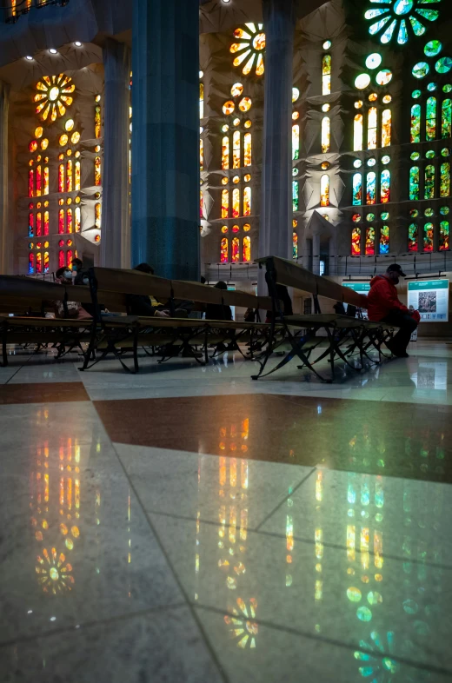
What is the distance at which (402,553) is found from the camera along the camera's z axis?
77cm

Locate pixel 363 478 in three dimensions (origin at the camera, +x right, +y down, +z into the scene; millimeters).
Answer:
(331, 329, 1143)

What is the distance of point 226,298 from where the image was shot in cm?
566

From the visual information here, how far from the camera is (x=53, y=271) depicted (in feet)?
105

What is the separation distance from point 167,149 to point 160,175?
464 mm

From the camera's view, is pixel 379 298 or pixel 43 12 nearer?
pixel 379 298

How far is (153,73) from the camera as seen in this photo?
824 cm

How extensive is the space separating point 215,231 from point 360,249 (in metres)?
8.64

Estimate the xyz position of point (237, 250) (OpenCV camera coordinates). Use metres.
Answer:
(0.71, -5.50, 28.77)

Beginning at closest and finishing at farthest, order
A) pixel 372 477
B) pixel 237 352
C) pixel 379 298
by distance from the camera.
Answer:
pixel 372 477 < pixel 379 298 < pixel 237 352

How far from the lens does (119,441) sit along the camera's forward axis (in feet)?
4.95

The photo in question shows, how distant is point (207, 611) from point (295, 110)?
30.6m

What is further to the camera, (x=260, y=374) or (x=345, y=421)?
(x=260, y=374)

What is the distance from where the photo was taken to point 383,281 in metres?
6.07

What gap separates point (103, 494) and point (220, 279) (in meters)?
26.8

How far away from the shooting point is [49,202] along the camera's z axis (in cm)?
3319

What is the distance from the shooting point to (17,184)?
1346 inches

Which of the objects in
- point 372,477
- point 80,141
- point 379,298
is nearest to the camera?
point 372,477

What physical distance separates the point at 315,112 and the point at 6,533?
29627 mm

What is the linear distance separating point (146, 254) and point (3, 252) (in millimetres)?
19393

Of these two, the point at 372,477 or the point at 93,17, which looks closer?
the point at 372,477

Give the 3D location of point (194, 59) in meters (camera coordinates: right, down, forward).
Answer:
(-0.57, -5.04, 8.48)

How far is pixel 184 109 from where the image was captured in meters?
8.33
